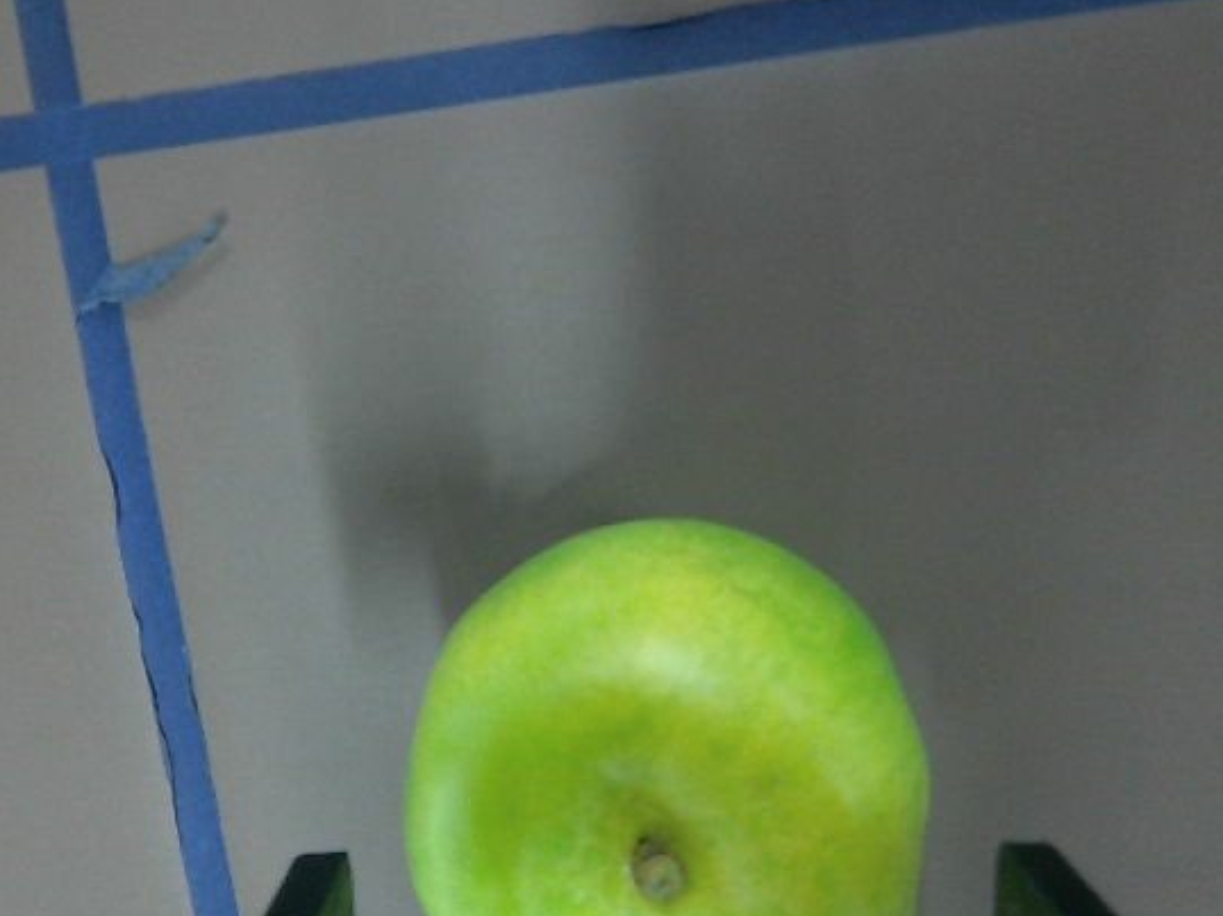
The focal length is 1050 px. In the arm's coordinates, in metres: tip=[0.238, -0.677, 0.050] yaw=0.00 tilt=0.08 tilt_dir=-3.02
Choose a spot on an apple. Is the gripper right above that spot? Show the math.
Apple: at (667, 771)
Spot straight below the gripper: (667, 870)
Offset right in the image ~ 0.000 m
Offset up in the image ~ 0.019 m
Image right, in the arm's axes = (cos(yaw), sin(yaw)) = (cos(0.00), sin(0.00)) = (1.000, 0.000)
Image up, in the arm's axes = (-sin(yaw), cos(yaw)) = (0.000, 1.000)
Move = offset right * image right + offset up * image up = 0.000 * (1.000, 0.000) + 0.019 * (0.000, 1.000) = (0.000, 0.019) m
Target = tip + move = (0.238, -0.677) + (0.000, 0.019) = (0.238, -0.658) m
Length of the move = sqrt(0.000**2 + 0.019**2) = 0.019 m
Lined up (within 0.02 m)? 0.019 < 0.02, so yes
